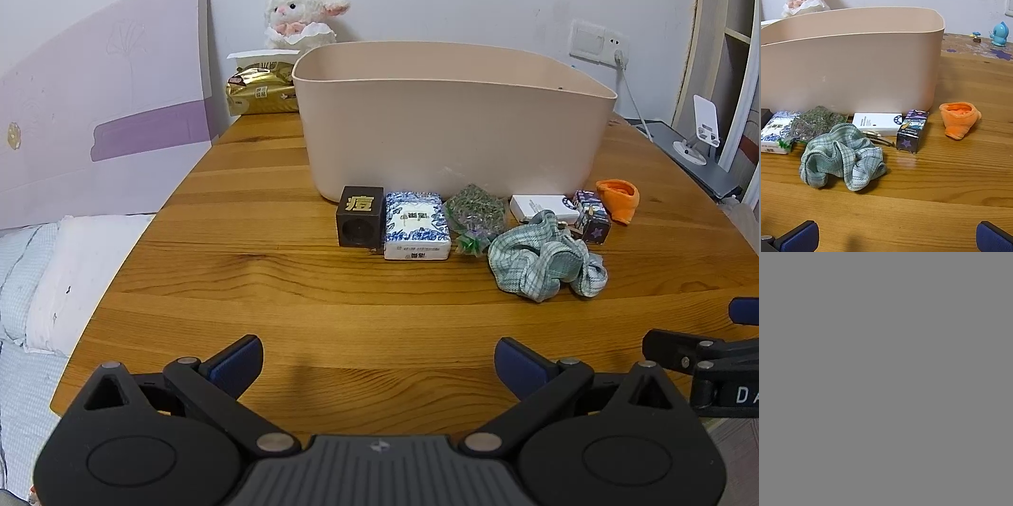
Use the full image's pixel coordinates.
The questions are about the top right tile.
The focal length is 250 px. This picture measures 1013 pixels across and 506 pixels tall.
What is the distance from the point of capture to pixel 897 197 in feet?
0.73

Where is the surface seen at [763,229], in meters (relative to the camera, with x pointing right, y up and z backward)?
(-0.118, -0.092, -0.196)

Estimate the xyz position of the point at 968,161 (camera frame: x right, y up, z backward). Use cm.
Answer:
(8.9, -3.8, -25.9)

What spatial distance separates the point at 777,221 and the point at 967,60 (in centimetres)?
48.2

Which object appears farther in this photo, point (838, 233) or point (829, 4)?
point (829, 4)

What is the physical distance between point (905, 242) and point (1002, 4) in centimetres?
71.7

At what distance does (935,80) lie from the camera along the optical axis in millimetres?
304

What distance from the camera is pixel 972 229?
0.623ft

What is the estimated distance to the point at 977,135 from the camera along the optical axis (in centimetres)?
29.6

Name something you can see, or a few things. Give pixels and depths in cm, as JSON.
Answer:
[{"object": "wooden table", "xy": [968, 186], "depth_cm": 23.1}, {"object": "dark starred box", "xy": [912, 131], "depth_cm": 26.7}, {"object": "blue figurine", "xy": [998, 34], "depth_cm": 60.7}, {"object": "orange cloth pouch", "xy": [958, 121], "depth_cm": 27.8}, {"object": "blue-and-white packet", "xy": [775, 136], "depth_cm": 27.5}, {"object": "crumpled green checked cloth", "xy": [843, 159], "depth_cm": 21.9}]

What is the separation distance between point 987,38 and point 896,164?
603mm

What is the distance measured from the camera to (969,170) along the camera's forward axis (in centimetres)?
24.7

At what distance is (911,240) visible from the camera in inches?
7.31

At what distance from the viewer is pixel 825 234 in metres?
0.19

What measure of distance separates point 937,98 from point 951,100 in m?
0.02

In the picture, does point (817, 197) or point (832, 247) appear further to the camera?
point (817, 197)

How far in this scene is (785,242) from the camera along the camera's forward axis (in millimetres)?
88

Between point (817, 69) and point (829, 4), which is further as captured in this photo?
point (829, 4)
